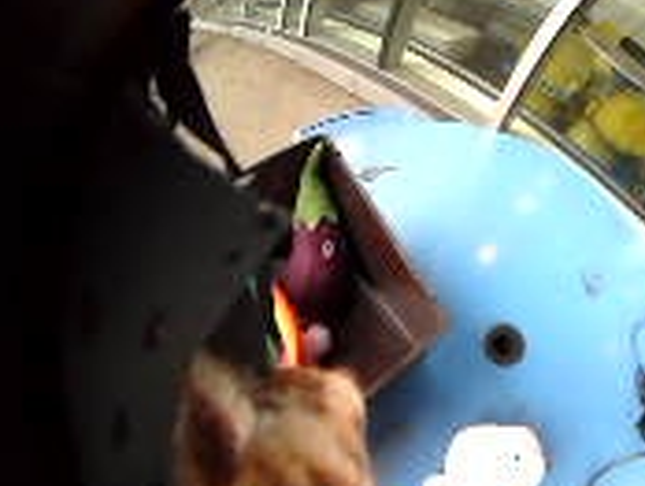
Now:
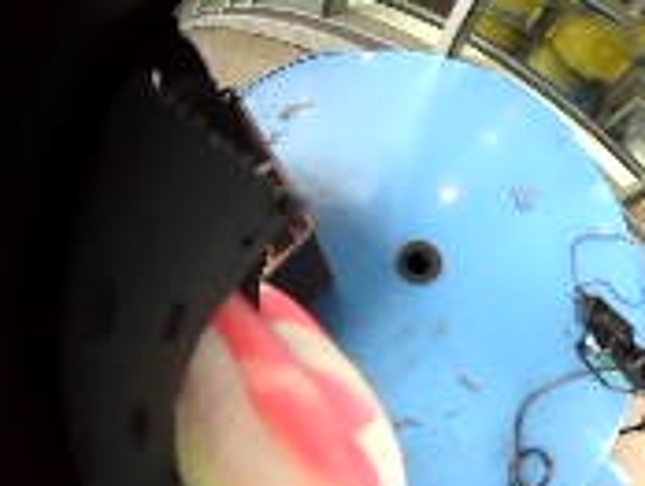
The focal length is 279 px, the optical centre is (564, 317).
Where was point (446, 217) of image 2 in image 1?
[528, 300]
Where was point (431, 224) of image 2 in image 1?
[515, 307]
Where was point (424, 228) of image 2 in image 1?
[509, 311]
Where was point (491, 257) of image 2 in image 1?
[564, 341]
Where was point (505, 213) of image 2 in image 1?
[578, 299]
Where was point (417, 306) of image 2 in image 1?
[501, 386]
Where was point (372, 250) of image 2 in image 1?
[463, 330]
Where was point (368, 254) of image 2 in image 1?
[459, 334]
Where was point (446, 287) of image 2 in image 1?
[528, 369]
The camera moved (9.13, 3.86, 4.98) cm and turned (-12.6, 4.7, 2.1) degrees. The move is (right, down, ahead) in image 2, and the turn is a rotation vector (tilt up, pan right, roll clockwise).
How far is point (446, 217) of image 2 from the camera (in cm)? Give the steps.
In image 1: (528, 300)
Lens distortion: too large to triangulate
Depth ≈ 47.7 cm
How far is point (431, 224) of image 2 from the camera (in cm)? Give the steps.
In image 1: (515, 307)
Lens distortion: too large to triangulate
Depth ≈ 45.8 cm
